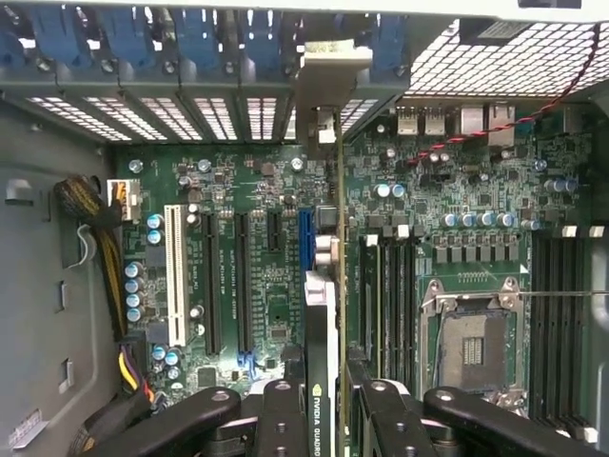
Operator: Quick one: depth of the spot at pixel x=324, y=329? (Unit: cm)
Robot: 12.8 centimetres
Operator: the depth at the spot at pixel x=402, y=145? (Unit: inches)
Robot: 9.7 inches
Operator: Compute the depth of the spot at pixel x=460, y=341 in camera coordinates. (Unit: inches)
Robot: 10.1 inches
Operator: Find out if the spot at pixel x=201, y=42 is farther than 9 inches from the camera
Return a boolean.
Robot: false
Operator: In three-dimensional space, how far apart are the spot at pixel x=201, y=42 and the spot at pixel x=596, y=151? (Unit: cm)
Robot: 27.8 centimetres
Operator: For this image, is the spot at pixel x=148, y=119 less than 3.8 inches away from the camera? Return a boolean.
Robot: false
